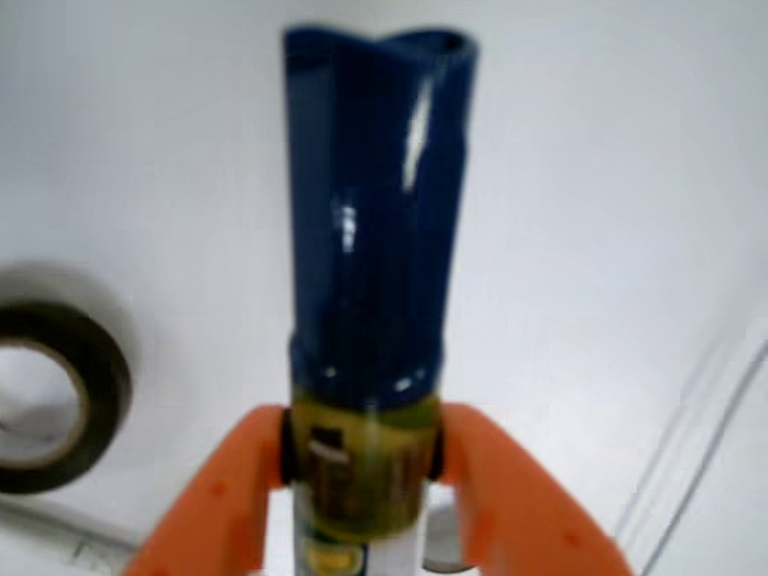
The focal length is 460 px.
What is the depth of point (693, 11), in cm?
17.4
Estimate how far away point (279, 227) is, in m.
0.171
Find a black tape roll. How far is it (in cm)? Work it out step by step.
Location: (51, 329)
Edges: (23, 303), (23, 493)
Size in pixels = 493 − 303 = 190 px
Physical size ≈ 6.6 cm
Depth = focal length × physical size ÷ size in pixels = 460 × 6.6 ÷ 190 = 16.0 cm
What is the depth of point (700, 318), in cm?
20.4
